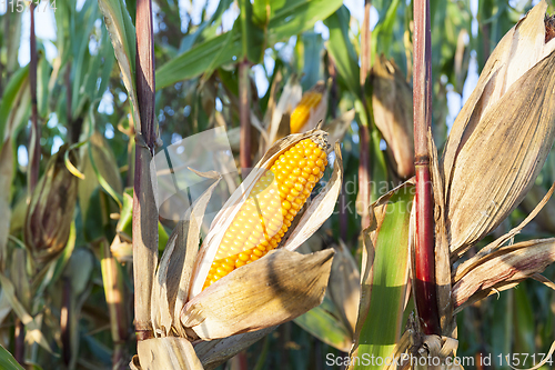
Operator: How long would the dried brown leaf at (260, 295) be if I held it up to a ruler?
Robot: Estimated 0.128 meters.
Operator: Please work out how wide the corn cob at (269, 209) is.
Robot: Just about 0.046 meters.
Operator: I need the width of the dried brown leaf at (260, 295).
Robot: roughly 0.053 meters
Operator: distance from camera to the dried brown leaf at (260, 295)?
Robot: I'd estimate 0.433 meters.
